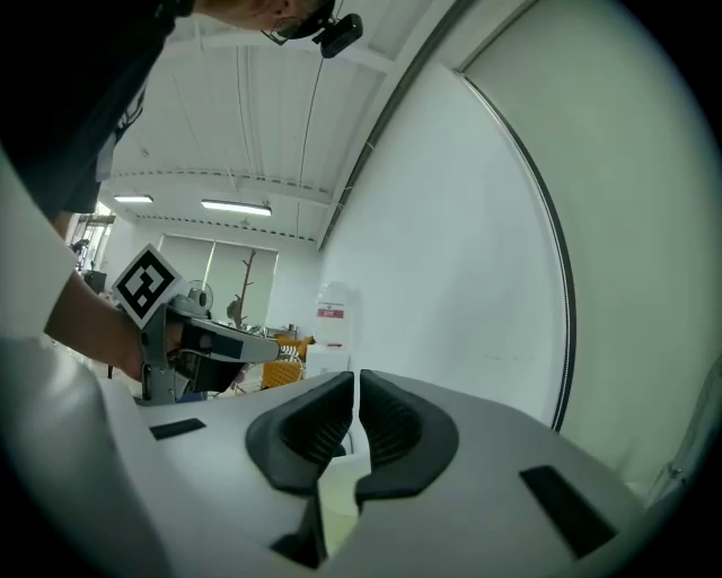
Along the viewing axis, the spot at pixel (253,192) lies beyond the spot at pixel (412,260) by 146 centimetres.
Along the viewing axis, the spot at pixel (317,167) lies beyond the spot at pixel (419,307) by 135 centimetres.
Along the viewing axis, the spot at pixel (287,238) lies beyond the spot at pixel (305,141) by 245 centimetres.
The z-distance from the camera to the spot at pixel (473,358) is 35 centimetres.
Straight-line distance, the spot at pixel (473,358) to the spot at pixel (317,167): 248 centimetres.
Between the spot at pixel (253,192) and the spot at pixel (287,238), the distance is 189 centimetres.
